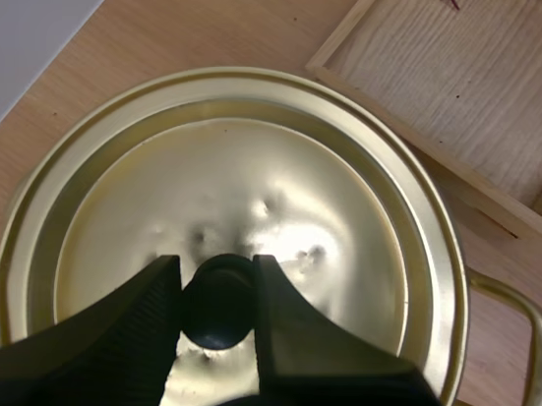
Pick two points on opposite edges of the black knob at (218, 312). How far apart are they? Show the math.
Real size ~ 2.9 cm
Edge pixels: (218, 256), (218, 350)
Size in the image = 350 - 256 = 94 px
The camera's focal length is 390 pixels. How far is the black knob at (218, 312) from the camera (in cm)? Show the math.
Depth = focal length * real size / size in the image = 390 * 2.9 / 94 = 12.0 cm
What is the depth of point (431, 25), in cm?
24.0
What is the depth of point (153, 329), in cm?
9.7
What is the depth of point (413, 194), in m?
0.14
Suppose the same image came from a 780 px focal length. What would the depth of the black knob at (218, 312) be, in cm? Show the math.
Depth = focal length * real size / size in the image = 780 * 2.9 / 94 = 24.1 cm
